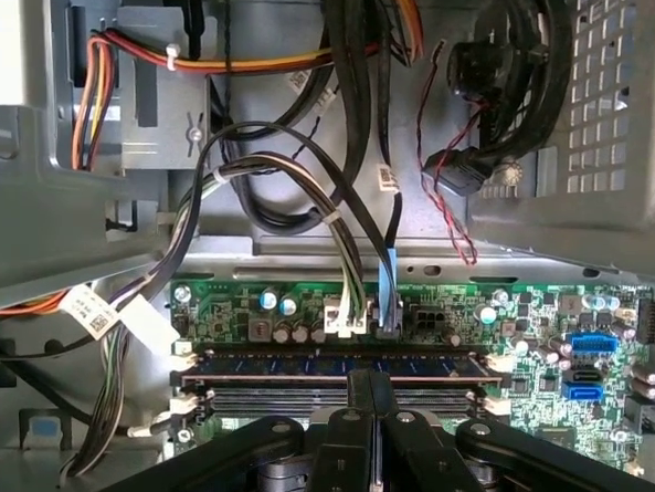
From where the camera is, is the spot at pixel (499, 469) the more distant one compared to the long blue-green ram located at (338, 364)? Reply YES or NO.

NO.

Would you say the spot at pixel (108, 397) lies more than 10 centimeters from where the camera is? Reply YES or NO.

YES.

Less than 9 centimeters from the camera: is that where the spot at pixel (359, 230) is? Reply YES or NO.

NO.

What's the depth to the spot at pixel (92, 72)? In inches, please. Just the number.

7.4

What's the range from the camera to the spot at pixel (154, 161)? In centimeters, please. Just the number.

16.8

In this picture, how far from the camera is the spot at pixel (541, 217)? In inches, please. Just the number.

5.7

